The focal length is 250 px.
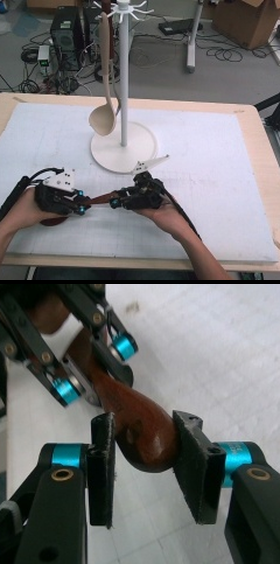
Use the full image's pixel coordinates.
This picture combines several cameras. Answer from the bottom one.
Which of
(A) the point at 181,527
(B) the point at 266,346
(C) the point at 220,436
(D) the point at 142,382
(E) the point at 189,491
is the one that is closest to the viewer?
(E) the point at 189,491

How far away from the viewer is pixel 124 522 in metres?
0.147

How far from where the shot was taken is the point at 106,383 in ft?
0.454

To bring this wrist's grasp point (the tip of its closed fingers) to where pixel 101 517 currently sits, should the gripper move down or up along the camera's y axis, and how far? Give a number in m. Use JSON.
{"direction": "down", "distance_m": 0.023}

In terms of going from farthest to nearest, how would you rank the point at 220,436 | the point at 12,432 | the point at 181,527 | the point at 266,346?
the point at 12,432 → the point at 266,346 → the point at 220,436 → the point at 181,527

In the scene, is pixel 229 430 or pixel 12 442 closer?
pixel 229 430

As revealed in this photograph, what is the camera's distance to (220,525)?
0.129m

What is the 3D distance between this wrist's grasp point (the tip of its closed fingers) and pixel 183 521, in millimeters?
56

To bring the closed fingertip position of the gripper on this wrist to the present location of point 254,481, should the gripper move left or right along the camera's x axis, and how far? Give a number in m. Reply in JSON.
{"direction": "right", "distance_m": 0.030}

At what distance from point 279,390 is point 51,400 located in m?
0.187

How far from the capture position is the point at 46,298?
0.632ft

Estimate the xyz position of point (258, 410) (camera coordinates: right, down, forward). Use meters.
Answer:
(0.070, -0.008, 0.157)

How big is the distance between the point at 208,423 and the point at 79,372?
3.42 inches

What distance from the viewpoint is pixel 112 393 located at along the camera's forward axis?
12.2 centimetres

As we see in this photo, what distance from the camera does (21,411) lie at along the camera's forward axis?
9.74 inches

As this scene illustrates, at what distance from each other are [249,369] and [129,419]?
11.5cm

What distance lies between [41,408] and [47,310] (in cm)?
8.9

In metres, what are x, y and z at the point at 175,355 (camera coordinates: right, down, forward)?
(0.029, -0.056, 0.211)

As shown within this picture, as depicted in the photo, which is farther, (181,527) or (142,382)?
(142,382)

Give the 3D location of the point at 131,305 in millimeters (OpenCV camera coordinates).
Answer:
(-10, -133, 284)

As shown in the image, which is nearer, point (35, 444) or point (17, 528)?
point (17, 528)

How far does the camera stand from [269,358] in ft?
0.575

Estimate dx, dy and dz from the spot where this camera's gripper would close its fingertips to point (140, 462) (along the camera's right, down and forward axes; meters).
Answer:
(0.001, 0.007, -0.020)

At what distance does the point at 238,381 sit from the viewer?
6.84 inches

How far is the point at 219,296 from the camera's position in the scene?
0.234m
